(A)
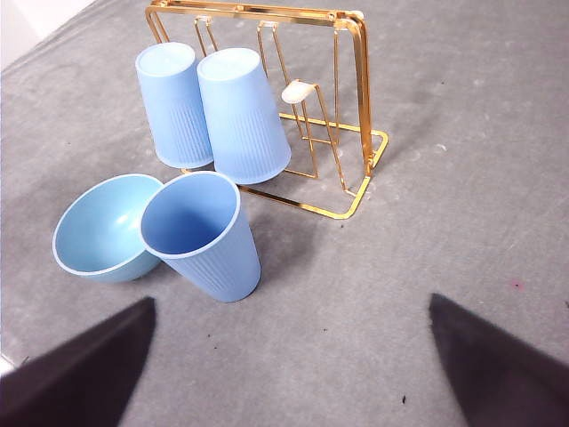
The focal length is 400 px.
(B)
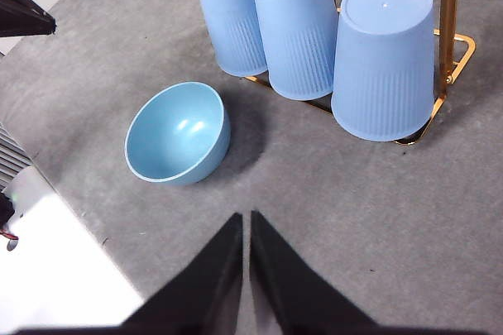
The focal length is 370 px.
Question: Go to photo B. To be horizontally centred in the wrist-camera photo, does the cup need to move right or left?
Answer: left

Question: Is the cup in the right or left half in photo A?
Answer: left

